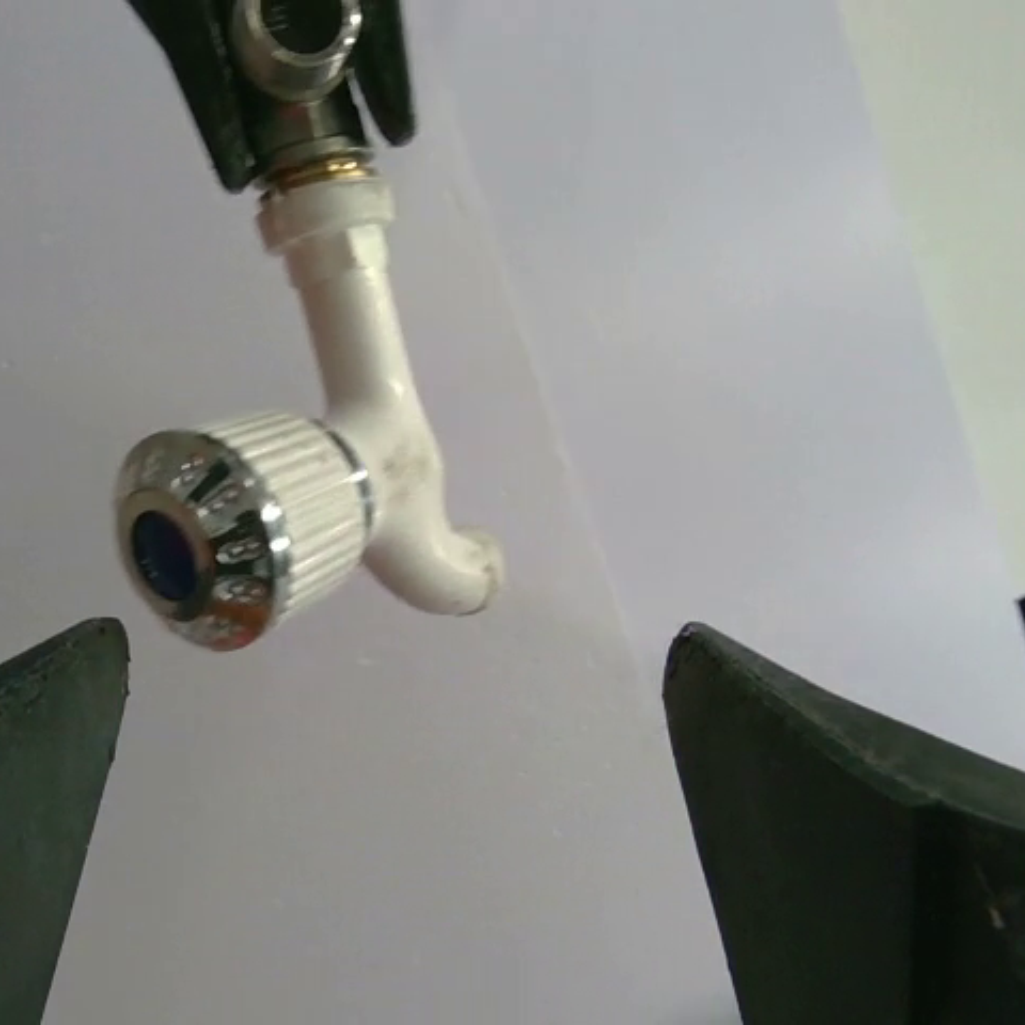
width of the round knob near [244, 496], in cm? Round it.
4
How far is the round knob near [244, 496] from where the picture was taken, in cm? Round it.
15
